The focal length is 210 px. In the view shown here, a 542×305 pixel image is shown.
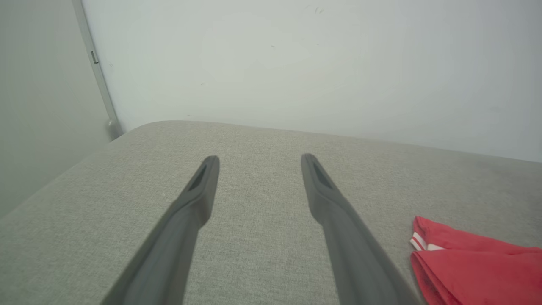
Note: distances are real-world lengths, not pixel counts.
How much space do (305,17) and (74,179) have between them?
57.5cm

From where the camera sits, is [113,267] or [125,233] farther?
[125,233]

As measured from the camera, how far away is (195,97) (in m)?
0.673

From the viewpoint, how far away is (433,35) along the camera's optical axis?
1.623 ft

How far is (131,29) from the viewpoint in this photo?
0.592 m

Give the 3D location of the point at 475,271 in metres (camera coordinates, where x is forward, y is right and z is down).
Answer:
(0.176, 0.187, 0.115)

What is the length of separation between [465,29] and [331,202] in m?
0.679

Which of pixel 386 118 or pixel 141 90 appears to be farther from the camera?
pixel 141 90

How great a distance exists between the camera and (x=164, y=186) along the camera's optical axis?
0.286 metres

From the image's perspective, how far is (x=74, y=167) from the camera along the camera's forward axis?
0.329 m

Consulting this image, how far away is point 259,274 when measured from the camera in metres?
0.192

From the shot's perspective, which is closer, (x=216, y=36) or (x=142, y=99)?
(x=216, y=36)

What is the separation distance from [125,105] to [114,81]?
87mm

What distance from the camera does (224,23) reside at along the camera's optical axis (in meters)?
0.550

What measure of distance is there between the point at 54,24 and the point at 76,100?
0.206 metres

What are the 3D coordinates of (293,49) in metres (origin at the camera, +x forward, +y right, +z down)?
(0.557, 0.064, -0.257)

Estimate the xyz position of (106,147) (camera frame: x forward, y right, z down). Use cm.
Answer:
(39.0, -31.2, 0.4)

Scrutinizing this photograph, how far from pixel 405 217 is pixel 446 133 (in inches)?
20.65

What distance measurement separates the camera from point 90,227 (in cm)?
22.4

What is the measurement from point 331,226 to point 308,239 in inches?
6.64

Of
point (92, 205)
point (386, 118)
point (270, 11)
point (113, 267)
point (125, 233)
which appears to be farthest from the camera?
point (386, 118)

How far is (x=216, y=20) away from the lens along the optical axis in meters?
0.549

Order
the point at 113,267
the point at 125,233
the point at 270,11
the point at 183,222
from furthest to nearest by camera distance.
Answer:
the point at 270,11, the point at 125,233, the point at 113,267, the point at 183,222
